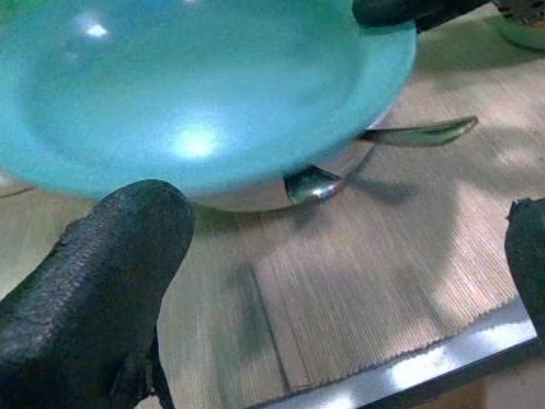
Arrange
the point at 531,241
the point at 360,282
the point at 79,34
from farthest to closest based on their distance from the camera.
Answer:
1. the point at 79,34
2. the point at 360,282
3. the point at 531,241

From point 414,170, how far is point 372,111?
3.27 inches

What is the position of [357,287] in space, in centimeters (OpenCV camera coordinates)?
(4.0, 3.9, 24.4)

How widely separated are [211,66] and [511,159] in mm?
173

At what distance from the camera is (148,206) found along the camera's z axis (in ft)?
0.28

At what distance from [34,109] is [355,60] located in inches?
6.16

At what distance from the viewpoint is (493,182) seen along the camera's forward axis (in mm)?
267

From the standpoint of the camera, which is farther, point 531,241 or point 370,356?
point 370,356

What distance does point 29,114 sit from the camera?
24.3 centimetres

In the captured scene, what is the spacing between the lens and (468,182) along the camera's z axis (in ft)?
0.89

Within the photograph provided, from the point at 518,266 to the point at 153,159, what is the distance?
185 millimetres

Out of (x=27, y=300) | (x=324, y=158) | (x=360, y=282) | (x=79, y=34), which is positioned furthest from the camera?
(x=79, y=34)

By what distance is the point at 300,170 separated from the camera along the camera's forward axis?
0.22 metres

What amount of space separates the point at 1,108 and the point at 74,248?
0.20 meters

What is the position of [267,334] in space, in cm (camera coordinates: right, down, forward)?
(-0.2, 5.9, 24.0)

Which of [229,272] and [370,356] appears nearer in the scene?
[370,356]

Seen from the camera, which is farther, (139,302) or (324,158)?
(324,158)

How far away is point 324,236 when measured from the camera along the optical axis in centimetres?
26.9

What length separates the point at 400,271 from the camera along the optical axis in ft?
0.80

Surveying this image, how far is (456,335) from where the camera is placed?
8.63 inches

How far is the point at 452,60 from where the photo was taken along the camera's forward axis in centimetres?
35.3

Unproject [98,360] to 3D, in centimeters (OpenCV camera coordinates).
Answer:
(-2.2, 1.9, 6.7)

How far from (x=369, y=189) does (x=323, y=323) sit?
82 millimetres
